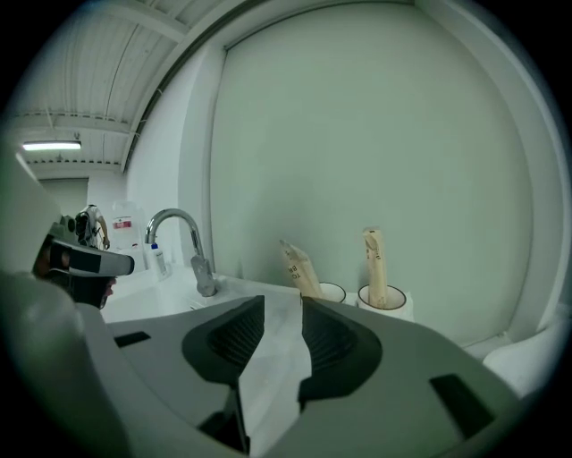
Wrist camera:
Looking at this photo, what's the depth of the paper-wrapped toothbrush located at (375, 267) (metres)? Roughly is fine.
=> ~0.20 metres
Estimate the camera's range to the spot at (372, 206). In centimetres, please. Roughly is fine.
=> ~34 centimetres
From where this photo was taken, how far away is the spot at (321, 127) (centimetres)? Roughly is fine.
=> ~38 centimetres
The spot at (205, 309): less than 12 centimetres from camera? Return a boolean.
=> true
